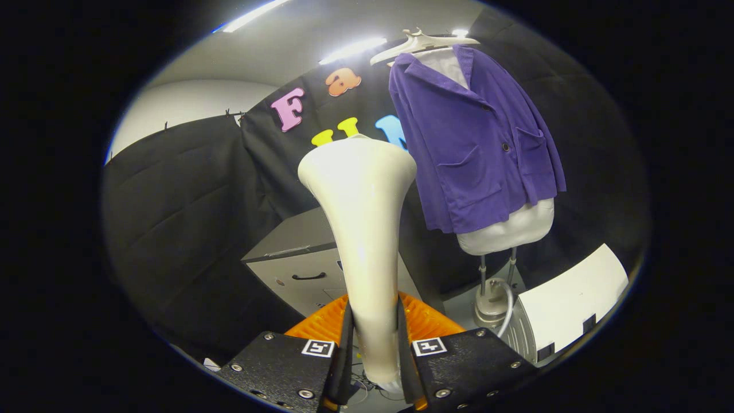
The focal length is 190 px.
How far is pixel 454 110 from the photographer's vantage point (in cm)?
37.4

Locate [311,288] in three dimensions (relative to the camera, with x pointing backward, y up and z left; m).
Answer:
(-0.386, -0.196, 0.142)

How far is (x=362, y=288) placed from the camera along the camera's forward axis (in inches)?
4.48

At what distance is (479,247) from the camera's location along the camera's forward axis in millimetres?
506

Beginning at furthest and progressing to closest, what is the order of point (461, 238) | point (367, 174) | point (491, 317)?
point (491, 317) → point (461, 238) → point (367, 174)

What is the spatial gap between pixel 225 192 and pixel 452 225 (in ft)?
3.875

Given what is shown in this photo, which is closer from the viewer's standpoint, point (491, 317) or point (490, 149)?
point (490, 149)

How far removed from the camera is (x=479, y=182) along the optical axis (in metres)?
0.419

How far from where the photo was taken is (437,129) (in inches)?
15.96

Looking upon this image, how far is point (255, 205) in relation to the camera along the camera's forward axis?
1040 millimetres

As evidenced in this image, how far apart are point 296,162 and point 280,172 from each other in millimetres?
131

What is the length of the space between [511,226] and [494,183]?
0.160 meters

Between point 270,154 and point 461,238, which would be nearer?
point 461,238

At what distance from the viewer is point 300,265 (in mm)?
355

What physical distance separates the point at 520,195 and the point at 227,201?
1338mm

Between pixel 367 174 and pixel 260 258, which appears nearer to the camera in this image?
pixel 367 174

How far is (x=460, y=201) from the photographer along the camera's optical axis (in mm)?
457

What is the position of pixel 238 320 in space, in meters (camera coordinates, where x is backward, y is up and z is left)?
(-0.689, -0.702, 0.767)

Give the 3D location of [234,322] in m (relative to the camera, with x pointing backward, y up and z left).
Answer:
(-0.657, -0.700, 0.782)

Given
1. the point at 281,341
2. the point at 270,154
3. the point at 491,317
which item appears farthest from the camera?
the point at 270,154

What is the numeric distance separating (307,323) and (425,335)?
0.230ft

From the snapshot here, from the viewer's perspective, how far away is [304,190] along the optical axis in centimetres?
112.5

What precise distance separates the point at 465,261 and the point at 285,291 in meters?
1.010
